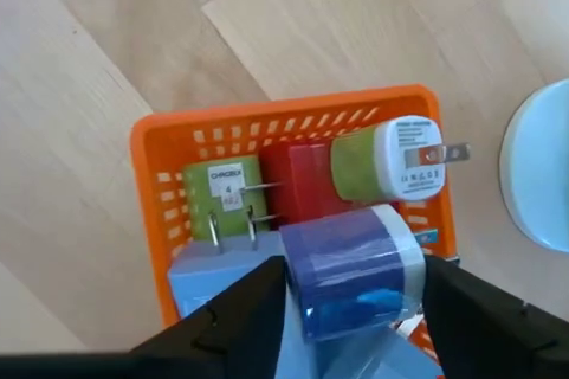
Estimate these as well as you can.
the small blue block at x=351, y=281 range from camera:
4 in
the orange bin at x=169, y=146 L/R:
left
range to the orange bin at x=169, y=146:
5 in
